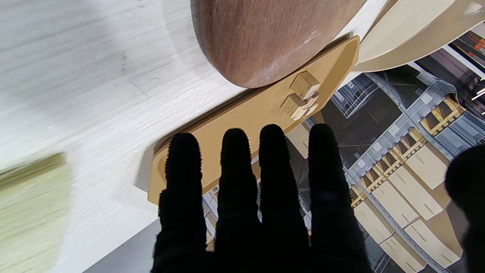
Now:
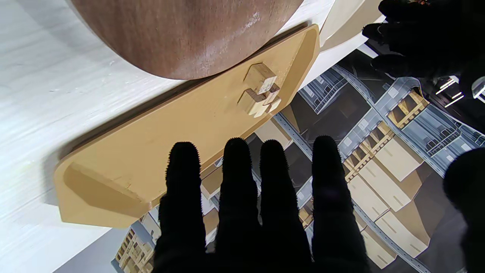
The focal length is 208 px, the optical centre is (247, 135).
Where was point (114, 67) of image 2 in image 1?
[208, 79]
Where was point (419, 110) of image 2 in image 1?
[454, 117]
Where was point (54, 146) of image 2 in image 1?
[154, 139]
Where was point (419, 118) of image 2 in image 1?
[454, 125]
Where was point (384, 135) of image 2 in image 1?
[416, 141]
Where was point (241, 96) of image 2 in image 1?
[285, 100]
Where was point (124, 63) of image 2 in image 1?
[214, 75]
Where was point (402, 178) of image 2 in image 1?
[434, 187]
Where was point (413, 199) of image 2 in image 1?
[445, 209]
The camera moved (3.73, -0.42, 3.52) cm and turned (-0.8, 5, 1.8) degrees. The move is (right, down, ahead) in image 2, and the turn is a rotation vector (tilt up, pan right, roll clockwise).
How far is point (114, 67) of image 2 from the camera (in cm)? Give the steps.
In image 1: (208, 79)
Lens distortion: small
Corrected for the turn = (208, 79) rotated by (0.8, -5, -1.8) degrees = (187, 76)
Shift in x = 187 - 114 = 73 px
Pixels from centre = 187 - 247 = -60 px
Depth = (focal length * move right - pixels from centre * move ahead) / shift = (208 * 3.73 - (-60) * 3.52) / 73 = (775.84 - (-211.2)) / 73 = 987.04 / 73 = 13.5 cm
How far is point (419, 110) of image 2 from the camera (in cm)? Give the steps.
In image 1: (454, 117)
Lens distortion: small
Corrected for the turn = (454, 117) rotated by (0.8, -5, -1.8) degrees = (420, 110)
Shift in x = 420 - 419 = 1 px, too small to triangulate
Depth ~ 51.1 cm
